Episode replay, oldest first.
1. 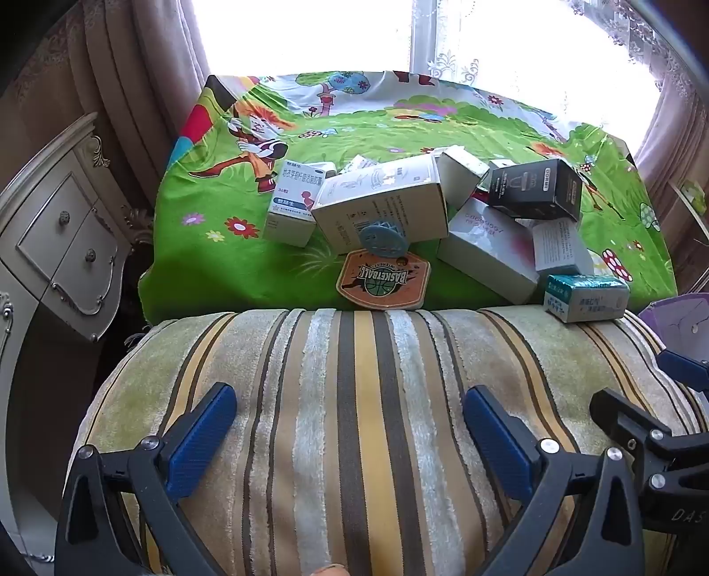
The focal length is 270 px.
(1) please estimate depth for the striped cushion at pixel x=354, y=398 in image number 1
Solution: 110 mm.
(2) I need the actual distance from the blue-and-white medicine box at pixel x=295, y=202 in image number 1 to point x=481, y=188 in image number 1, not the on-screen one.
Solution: 179 mm.
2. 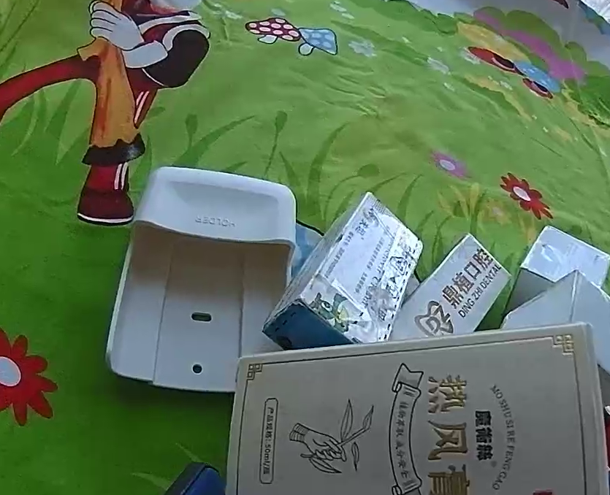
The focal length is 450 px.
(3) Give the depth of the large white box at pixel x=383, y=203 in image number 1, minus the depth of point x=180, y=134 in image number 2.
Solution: -31 mm.
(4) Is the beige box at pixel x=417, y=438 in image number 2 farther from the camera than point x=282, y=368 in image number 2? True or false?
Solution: False.
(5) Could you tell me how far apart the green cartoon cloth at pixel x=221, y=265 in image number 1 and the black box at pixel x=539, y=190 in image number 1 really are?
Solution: 262 mm.
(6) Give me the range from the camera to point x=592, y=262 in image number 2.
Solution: 189 mm.
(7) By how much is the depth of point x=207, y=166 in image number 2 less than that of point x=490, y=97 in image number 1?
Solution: 286 mm.
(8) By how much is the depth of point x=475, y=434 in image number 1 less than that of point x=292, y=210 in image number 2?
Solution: 87 mm.
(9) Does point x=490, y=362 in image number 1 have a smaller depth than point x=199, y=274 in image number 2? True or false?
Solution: True.
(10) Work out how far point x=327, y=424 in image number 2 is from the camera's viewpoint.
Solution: 100 mm.
